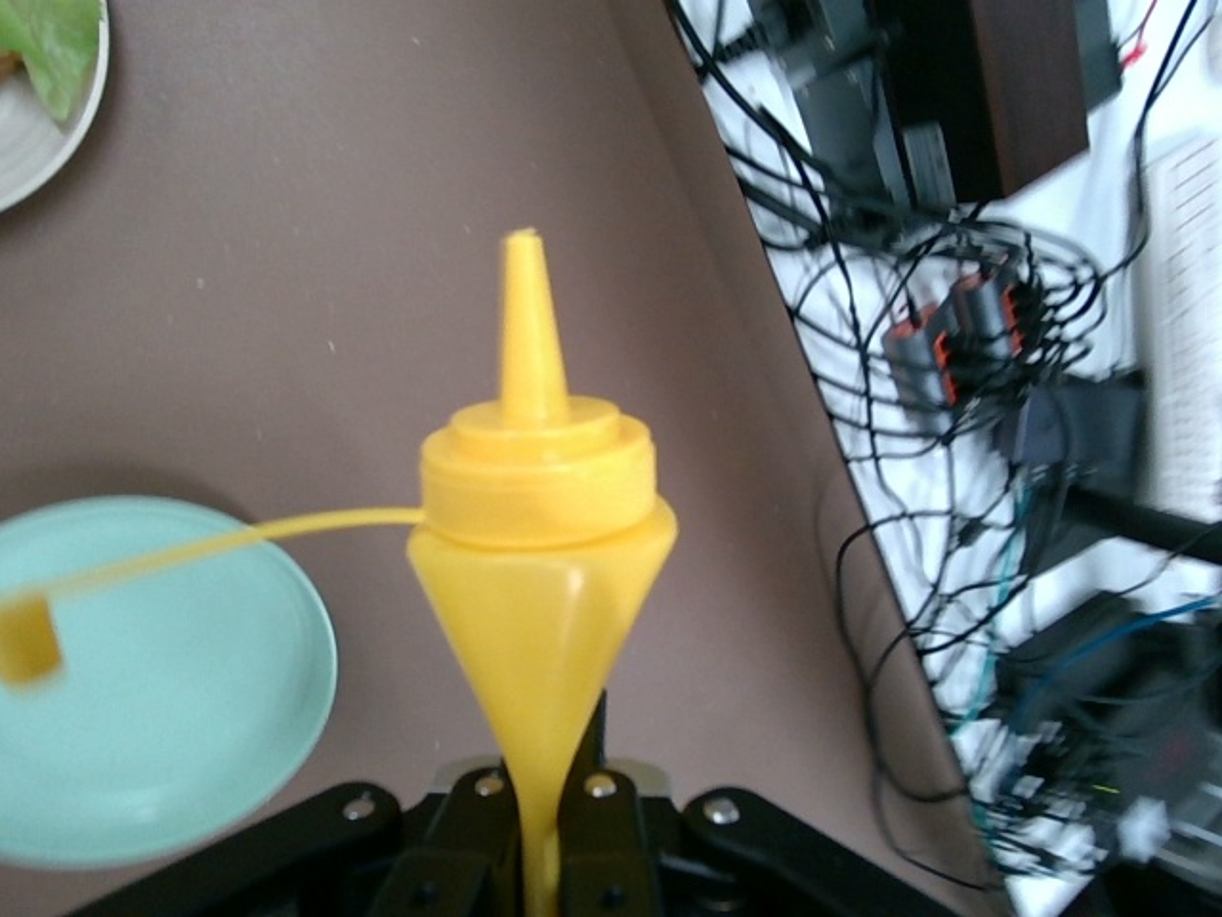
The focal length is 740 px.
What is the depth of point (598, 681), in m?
0.124
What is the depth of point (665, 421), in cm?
51.1
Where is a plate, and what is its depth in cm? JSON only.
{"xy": [184, 707], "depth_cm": 40.9}
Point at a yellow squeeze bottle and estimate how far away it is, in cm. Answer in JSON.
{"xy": [541, 543], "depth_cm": 11.4}
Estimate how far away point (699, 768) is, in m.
0.590
